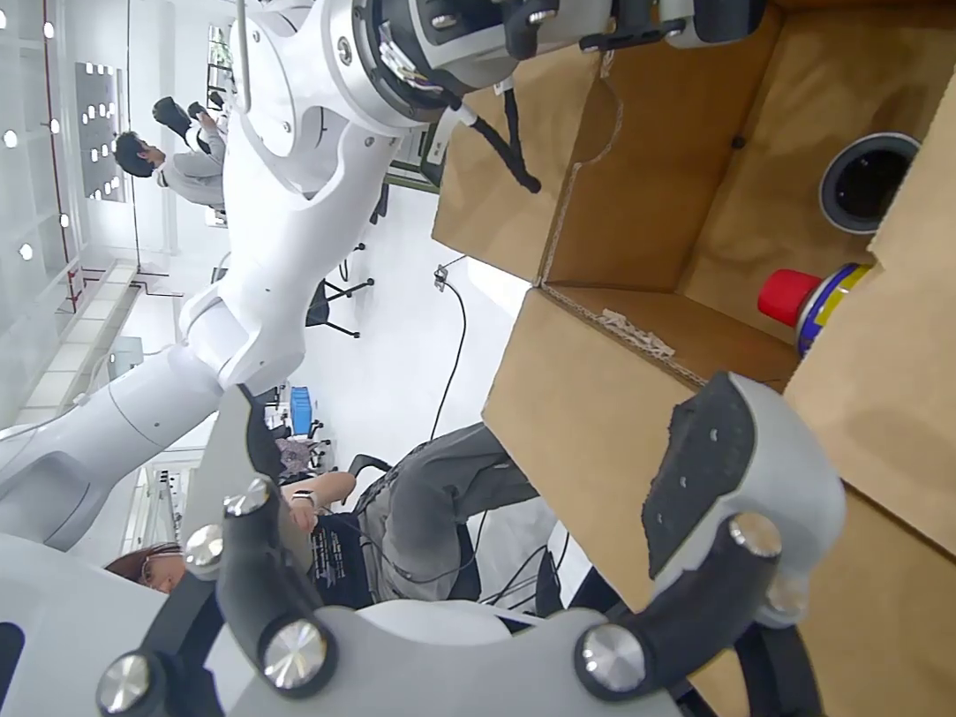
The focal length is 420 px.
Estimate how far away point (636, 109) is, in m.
0.277
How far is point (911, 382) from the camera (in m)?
0.126
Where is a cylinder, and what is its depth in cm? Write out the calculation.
Position in the image: (864, 184)
Endpoints: (837, 227), (886, 132)
Size in pixels = √((886 − 837)² + (227 − 132)²) = 107 px
Real size ≈ 4.9 cm
Depth = focal length × real size ÷ size in pixels = 420 × 4.9 ÷ 107 = 19.2 cm
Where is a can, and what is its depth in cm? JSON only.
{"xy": [794, 295], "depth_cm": 25.4}
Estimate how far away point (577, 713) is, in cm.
5.2
